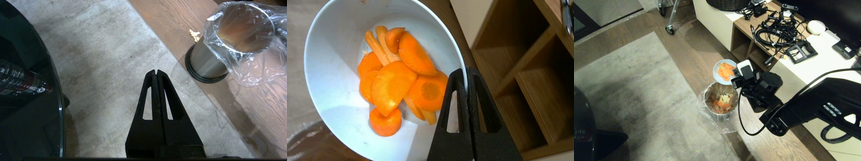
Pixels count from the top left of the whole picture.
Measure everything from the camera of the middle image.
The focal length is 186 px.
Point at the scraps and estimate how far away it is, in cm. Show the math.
Location: (400, 81)
Edge pixels: (358, 87), (435, 67)
Size in pixels = sqrt((435 - 358)^2 + (87 - 67)^2) = 80 px
Real size ≈ 7.2 cm
Depth = focal length * real size / size in pixels = 186 * 7.2 / 80 = 16.7 cm
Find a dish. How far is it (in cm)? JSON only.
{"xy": [336, 71], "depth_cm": 15.8}
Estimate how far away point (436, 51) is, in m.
0.159
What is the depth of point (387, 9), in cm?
14.0
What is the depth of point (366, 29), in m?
0.158
